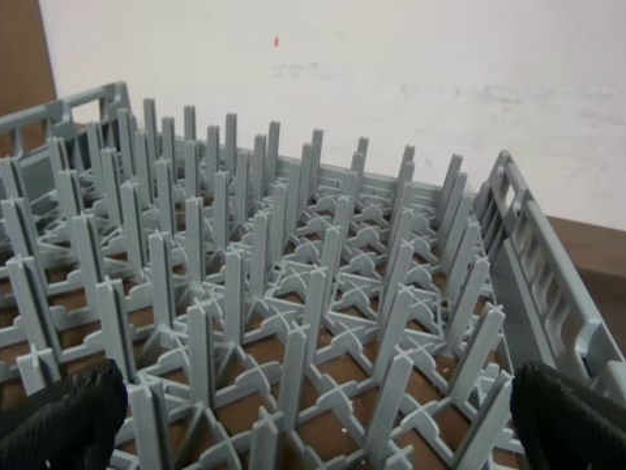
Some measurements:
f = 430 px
more distant: point (313, 367) or point (461, 175) - point (461, 175)
measured distance point (158, 240) to point (377, 34) - 40.3 centimeters
depth reading for point (537, 187) - 56.9 centimeters
dist point (211, 170) to point (537, 187) - 43.0 centimeters
camera-to-point (377, 34) distance - 52.7 centimeters
range to point (290, 438) - 24.8 centimeters
point (211, 170) depth - 51.7 centimeters
